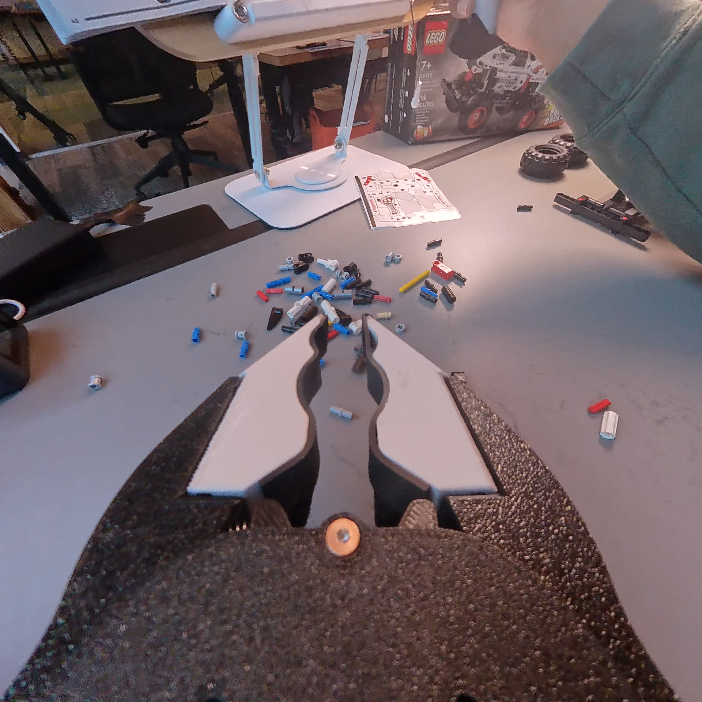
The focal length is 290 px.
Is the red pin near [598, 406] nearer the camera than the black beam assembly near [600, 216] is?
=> Yep.
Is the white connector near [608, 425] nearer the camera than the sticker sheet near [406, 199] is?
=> Yep.
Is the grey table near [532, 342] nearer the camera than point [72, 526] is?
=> Nope.
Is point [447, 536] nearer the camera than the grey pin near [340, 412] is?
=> Yep.
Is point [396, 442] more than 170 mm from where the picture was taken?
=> Nope.
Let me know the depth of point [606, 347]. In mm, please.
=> 220
